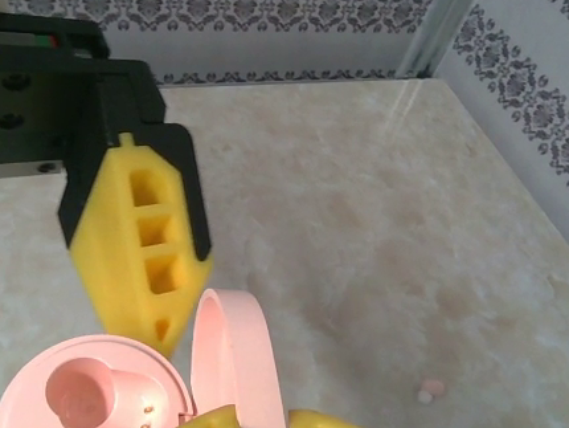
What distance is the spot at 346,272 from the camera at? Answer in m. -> about 0.52 m
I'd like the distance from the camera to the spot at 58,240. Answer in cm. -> about 47 cm
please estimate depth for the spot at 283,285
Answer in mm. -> about 496 mm
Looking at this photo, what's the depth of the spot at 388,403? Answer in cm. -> about 44 cm
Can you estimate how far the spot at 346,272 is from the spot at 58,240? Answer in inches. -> about 11 in
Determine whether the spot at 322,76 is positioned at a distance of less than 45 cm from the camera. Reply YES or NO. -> NO
